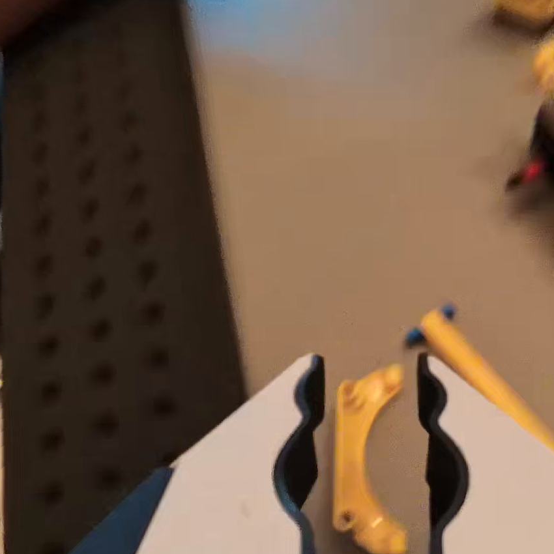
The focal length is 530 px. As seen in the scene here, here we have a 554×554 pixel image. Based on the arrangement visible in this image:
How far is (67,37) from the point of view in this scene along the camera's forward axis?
340 mm

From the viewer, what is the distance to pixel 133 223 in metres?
0.260

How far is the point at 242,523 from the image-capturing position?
0.078m

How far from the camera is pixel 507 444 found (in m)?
0.088

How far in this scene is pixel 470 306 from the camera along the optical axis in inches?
8.39

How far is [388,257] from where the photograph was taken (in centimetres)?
23.8

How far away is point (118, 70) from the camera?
315mm

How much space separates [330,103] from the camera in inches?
11.65

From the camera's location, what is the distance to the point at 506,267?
8.59 inches

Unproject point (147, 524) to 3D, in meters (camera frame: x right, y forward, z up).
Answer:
(-0.020, 0.081, -0.039)
